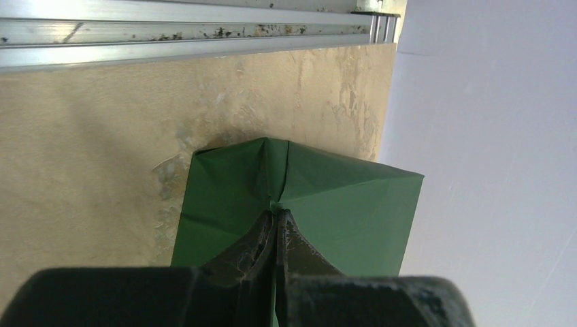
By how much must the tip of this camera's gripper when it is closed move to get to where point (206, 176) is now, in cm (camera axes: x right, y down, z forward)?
(-4.4, -1.8, 2.6)

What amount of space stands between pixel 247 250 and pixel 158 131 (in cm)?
8.9

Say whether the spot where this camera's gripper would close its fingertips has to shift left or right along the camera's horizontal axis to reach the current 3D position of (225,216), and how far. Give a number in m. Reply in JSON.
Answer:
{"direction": "left", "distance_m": 0.032}

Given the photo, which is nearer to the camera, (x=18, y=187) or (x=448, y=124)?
(x=18, y=187)

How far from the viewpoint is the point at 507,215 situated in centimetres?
37.2

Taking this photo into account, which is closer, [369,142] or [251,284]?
[251,284]

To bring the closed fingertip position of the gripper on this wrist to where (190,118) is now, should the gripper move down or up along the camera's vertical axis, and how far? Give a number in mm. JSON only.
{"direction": "up", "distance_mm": 50}

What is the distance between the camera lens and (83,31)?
5.20 inches

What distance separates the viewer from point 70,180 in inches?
4.79

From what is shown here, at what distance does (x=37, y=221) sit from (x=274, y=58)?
0.154 metres

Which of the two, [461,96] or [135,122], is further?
[461,96]

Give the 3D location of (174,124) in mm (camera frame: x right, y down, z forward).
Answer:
(-62, -22, 153)

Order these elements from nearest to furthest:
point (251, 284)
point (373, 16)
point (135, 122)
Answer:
point (251, 284) → point (135, 122) → point (373, 16)

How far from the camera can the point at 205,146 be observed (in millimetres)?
173

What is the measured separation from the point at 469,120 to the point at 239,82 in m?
0.316

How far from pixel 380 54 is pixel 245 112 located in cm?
21.2

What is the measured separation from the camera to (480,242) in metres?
0.402

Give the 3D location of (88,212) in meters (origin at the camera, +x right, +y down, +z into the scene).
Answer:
(-0.092, 0.021, 0.131)

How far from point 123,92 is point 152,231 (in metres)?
0.075

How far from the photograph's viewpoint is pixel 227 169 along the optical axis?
0.569ft

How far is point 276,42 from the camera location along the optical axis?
0.729 feet

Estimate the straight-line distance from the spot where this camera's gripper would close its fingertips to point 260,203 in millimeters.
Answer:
17

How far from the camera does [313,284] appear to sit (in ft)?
0.105

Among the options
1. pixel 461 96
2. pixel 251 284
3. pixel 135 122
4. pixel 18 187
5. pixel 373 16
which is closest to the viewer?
pixel 251 284

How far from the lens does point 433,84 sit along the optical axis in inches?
14.91

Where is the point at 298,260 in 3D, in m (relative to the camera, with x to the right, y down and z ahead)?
(0.002, 0.026, 0.083)

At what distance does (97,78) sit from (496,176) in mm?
420
